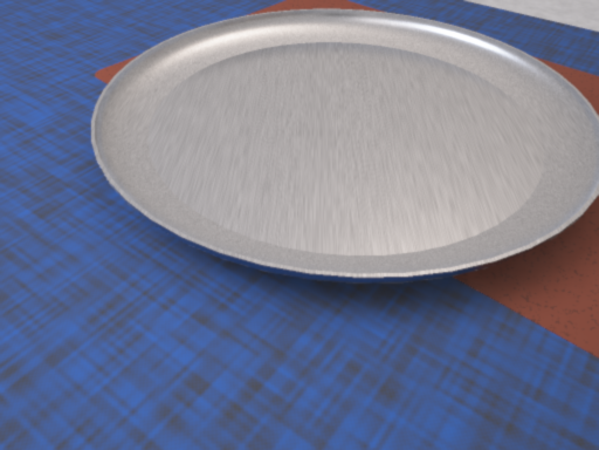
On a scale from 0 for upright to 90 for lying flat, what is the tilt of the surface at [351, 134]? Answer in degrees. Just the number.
90

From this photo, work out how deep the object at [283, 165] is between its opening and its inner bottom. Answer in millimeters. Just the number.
13

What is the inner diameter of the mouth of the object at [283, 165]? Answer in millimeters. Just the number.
236

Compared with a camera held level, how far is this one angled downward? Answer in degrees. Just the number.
42

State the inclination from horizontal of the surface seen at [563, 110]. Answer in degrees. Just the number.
29

